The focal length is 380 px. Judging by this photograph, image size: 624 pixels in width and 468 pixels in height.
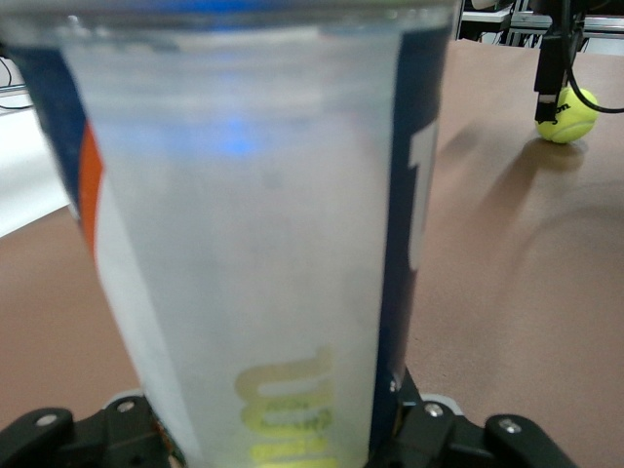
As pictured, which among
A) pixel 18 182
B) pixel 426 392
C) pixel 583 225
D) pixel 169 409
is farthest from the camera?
pixel 18 182

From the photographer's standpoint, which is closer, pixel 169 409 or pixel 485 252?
pixel 169 409

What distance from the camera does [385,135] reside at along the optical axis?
0.205 ft

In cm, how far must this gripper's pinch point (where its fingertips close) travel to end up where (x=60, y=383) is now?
17.5

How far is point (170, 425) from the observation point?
0.301 feet

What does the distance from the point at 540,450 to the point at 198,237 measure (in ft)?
0.318

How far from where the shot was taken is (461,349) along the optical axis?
0.253 m

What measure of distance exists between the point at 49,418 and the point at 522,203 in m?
0.419

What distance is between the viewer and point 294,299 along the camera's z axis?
7.1 centimetres

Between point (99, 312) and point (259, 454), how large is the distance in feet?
0.829

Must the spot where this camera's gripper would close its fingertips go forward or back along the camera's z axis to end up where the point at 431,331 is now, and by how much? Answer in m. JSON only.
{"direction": "forward", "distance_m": 0.102}

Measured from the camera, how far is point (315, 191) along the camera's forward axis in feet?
0.205

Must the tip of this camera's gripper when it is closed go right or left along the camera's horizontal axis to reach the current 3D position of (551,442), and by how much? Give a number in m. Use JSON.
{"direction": "right", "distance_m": 0.072}

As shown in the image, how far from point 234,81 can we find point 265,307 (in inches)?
1.55

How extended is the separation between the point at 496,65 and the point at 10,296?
37.08 inches

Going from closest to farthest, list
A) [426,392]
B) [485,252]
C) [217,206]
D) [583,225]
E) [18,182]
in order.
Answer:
[217,206] < [426,392] < [485,252] < [583,225] < [18,182]

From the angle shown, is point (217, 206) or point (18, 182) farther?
point (18, 182)

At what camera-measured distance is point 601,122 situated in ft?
1.829

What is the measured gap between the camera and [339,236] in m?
0.067

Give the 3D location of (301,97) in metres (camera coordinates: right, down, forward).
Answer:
(-0.002, -0.021, 0.056)

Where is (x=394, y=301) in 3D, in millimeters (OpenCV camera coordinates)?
(16, 13, 79)

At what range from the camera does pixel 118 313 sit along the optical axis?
0.078m

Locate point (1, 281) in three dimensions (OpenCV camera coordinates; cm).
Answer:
(-27.0, 3.7, 32.3)

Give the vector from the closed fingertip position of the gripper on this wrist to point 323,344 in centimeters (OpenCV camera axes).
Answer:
(1.2, -4.1, -8.8)

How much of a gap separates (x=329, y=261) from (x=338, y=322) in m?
0.014

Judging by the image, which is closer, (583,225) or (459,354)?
(459,354)

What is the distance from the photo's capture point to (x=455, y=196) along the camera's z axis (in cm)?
40.7
